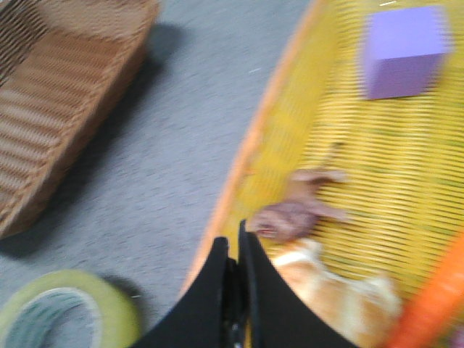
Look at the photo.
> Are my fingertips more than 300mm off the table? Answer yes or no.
No.
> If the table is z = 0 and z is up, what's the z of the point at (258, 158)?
It's 53mm up.
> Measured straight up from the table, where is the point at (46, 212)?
It's 0mm up.
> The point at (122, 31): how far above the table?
It's 28mm up.
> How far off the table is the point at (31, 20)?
It's 39mm up.
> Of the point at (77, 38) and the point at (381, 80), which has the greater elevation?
The point at (381, 80) is higher.
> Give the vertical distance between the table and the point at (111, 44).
Its height is 16mm.
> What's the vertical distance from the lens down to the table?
It's 329mm up.
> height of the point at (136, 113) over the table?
Its height is 0mm.
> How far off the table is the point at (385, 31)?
It's 80mm up.
